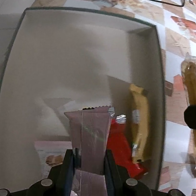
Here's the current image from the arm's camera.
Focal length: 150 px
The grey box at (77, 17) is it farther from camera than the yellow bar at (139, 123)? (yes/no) yes
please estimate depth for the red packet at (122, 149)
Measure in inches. I'd say 6.4 in.
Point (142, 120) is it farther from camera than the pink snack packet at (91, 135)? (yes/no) yes
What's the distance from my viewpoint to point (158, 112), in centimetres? About 18.0 cm.
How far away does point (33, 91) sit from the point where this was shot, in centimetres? Depth: 18.1 cm.
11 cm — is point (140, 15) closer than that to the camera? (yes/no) no
